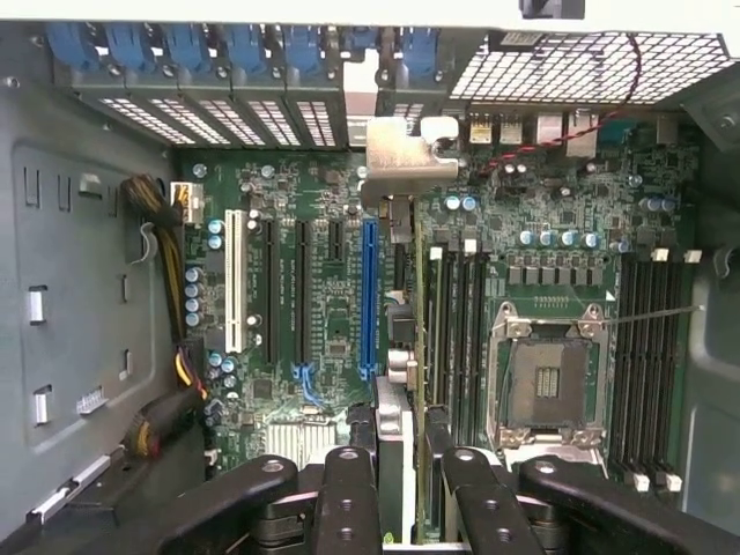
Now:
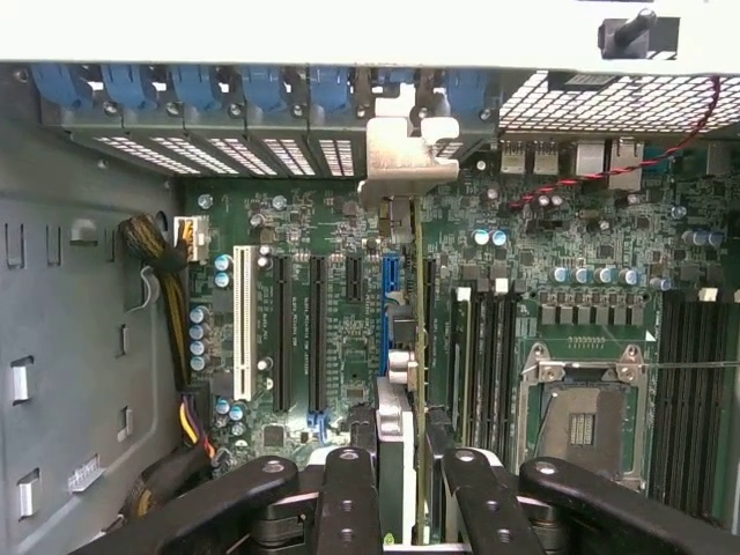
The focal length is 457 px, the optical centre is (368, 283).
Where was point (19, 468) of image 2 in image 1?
[34, 380]
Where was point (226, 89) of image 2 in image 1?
[214, 54]
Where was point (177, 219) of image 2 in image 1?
[174, 184]
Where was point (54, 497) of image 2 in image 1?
[64, 417]
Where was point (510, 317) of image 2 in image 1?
[480, 277]
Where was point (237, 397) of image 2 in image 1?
[229, 349]
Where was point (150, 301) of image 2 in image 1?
[149, 255]
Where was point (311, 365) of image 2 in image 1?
[297, 322]
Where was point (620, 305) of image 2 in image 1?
[582, 267]
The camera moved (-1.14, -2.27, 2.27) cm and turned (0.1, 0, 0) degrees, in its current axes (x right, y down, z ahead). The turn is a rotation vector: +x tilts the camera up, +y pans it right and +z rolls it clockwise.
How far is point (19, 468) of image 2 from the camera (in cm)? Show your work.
Same point in image 1: (34, 380)
Lens distortion: small
Corrected for the turn = (34, 380) rotated by (-0.1, 0, 0) degrees = (34, 381)
Disparity in y = 381 − 468 = -87 px
Pixels from centre = 381 − 283 = 98 px
Depth = (focal length × move down − pixels from centre × move ahead) ÷ disparity = (457 × (-2.27) − 98 × 2.27) ÷ (-87) = (-1037.39 − 222.46) ÷ (-87) = -1259.85 ÷ (-87) = 14.5 cm
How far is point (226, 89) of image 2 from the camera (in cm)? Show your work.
Same point in image 1: (214, 54)
Lens distortion: small
Corrected for the turn = (214, 54) rotated by (-0.1, 0, 0) degrees = (214, 55)
Disparity in y = 55 − 89 = -34 px
Pixels from centre = 55 − 283 = -228 px
Depth = (focal length × move down − pixels from centre × move ahead) ÷ disparity = (457 × (-2.27) − (-228) × 2.27) ÷ (-34) = (-1037.39 − (-517.56)) ÷ (-34) = -519.83 ÷ (-34) = 15.3 cm
